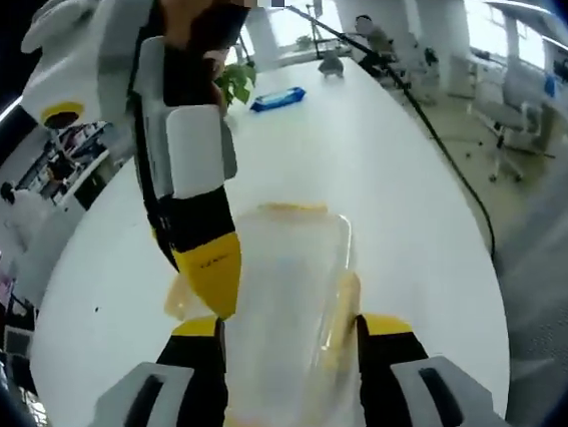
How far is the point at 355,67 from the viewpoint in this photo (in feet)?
2.868

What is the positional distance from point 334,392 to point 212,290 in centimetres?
14.2

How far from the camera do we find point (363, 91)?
558 mm

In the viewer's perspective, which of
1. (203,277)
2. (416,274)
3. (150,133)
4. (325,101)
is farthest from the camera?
(325,101)

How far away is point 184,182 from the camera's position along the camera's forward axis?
2.55 inches

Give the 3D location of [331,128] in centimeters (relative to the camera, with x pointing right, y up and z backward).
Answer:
(9.8, 17.9, -41.7)

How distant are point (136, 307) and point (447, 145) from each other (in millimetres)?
2193

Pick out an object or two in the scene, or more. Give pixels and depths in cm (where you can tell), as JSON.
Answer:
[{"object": "white table", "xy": [394, 187], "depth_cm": 25.8}, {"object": "clear plastic container", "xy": [284, 288]}, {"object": "green plant", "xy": [235, 77], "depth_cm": 52.3}, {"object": "black cable", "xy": [445, 151]}, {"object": "blue packet", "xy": [278, 97], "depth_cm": 60.9}]

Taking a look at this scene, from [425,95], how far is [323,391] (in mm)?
3468

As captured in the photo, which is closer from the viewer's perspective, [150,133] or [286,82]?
[150,133]

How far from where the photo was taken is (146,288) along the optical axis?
0.845 ft

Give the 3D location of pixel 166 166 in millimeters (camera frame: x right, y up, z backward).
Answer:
(-39, 16, -63)

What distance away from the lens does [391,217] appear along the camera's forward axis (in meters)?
0.230

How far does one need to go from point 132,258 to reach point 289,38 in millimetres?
4249

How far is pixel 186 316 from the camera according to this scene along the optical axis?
209mm

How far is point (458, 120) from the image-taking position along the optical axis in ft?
5.425

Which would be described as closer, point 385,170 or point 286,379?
point 286,379

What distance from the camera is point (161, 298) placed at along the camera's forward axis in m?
0.239
